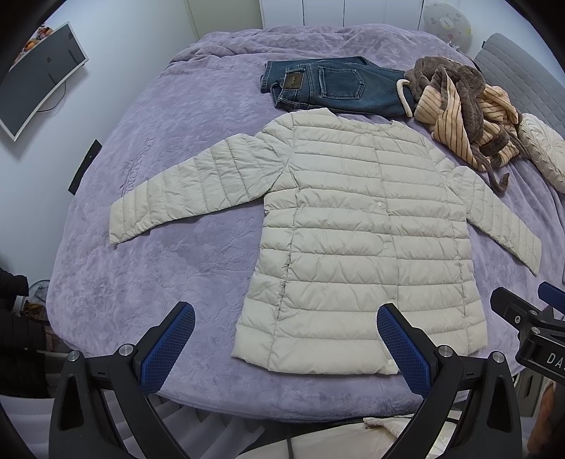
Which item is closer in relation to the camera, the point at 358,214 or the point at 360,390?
the point at 360,390

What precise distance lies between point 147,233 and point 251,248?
23.8 cm

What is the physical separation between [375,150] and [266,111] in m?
0.30

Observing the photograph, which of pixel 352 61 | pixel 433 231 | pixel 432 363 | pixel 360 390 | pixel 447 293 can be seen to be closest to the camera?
pixel 432 363

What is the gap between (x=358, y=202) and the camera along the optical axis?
1.202 ft

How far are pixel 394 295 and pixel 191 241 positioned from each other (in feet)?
1.19

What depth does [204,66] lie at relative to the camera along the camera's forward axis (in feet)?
2.25

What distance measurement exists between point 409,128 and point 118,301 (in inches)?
31.26

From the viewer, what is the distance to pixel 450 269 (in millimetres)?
304

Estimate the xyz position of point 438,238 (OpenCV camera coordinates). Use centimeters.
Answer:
(28.1, -0.5, 33.0)

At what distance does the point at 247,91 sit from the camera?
56.5 cm

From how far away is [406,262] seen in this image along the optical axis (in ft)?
1.05

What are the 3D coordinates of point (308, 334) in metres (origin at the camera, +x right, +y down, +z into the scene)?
(0.033, 0.129, 0.282)

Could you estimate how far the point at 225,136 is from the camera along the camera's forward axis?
0.48 m

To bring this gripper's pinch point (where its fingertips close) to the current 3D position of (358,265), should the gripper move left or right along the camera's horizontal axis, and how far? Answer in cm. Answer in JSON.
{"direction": "right", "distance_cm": 11.3}

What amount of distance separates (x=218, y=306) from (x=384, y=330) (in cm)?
28.7

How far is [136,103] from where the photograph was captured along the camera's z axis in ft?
2.10

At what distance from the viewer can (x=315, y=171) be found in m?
0.40

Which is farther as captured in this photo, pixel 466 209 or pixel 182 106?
pixel 182 106

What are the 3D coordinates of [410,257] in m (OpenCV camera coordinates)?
(0.212, 0.027, 0.324)

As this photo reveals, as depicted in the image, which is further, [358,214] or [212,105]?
[212,105]

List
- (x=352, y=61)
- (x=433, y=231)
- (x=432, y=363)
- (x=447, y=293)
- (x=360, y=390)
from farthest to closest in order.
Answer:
(x=352, y=61), (x=433, y=231), (x=447, y=293), (x=360, y=390), (x=432, y=363)

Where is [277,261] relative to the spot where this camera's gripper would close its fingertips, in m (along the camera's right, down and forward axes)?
(-0.010, -0.005, 0.197)

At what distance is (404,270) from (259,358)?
0.26m

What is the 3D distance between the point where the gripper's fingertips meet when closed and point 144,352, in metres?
0.09

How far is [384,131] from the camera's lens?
0.44m

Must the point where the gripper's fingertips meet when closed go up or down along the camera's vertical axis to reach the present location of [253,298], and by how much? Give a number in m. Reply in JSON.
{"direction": "down", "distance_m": 0.053}
